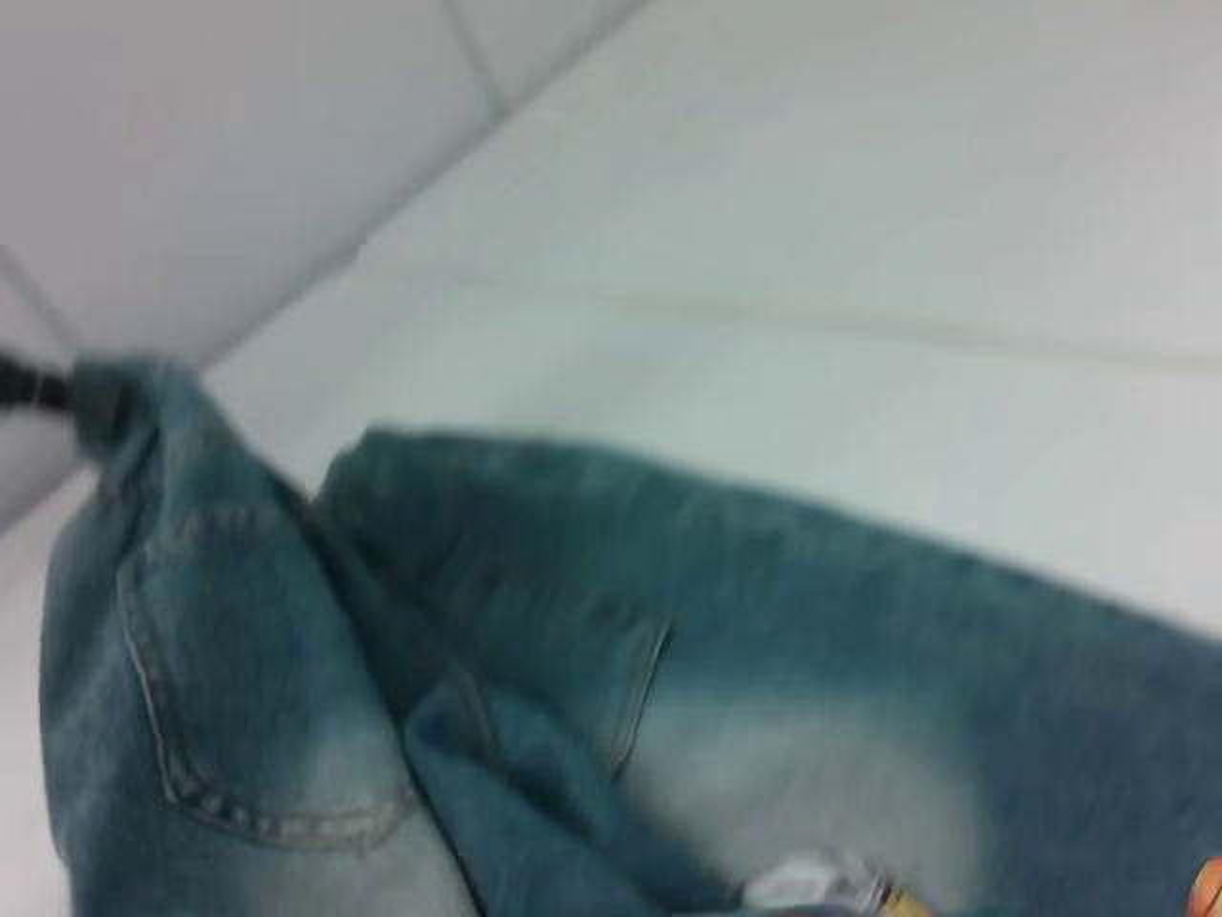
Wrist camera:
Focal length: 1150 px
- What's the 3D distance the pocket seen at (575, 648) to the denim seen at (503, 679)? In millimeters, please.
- approximately 30 mm
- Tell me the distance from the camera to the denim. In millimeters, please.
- approximately 436 mm
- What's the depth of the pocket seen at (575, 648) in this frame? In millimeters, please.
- approximately 433 mm
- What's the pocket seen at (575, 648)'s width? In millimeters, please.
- approximately 50 mm
